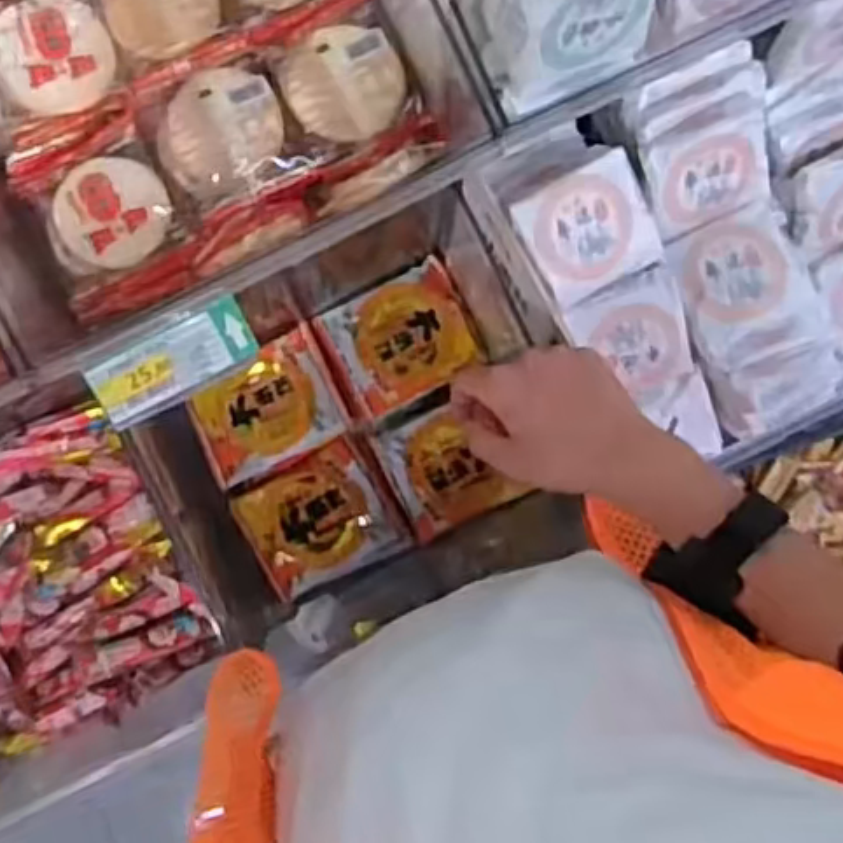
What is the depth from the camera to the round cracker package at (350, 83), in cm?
67.3
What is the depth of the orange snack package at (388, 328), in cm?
91.5
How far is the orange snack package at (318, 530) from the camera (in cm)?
91.1
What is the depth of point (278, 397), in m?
0.901
